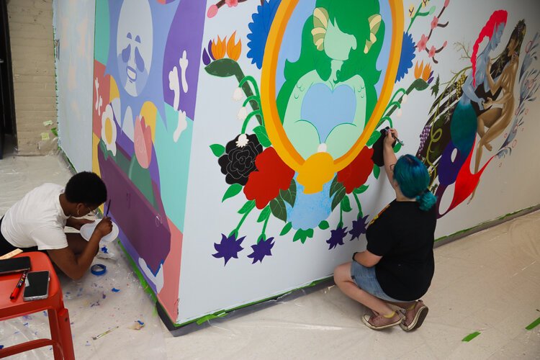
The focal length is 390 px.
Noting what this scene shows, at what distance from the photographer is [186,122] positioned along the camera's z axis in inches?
62.2

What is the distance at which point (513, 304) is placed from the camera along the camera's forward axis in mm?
2488

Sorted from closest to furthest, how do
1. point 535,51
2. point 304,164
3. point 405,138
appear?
point 304,164
point 405,138
point 535,51

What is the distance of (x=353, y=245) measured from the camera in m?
2.42

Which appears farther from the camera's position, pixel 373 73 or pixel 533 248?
pixel 533 248

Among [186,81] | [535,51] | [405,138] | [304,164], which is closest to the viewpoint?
[186,81]

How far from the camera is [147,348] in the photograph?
179cm

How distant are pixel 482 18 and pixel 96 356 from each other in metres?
2.80

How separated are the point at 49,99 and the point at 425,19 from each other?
345 centimetres

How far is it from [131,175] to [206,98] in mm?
918

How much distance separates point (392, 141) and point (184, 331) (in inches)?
58.8

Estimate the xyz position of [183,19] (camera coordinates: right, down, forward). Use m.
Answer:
(-0.34, -0.63, 1.54)

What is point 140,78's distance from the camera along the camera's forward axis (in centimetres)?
197

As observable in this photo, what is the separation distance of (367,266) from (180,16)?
4.86ft

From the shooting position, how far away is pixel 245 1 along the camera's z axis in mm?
1474

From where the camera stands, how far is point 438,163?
265cm

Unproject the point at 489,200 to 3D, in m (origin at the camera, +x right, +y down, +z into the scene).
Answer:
(1.85, 0.17, 3.30)

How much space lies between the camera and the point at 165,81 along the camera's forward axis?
5.65 feet

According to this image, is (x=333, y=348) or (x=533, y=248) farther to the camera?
(x=533, y=248)

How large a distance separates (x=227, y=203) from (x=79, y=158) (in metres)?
2.07

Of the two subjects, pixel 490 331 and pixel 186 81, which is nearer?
pixel 186 81

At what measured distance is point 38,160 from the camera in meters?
3.79

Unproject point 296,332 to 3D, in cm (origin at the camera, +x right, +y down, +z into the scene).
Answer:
(14, 79, 202)
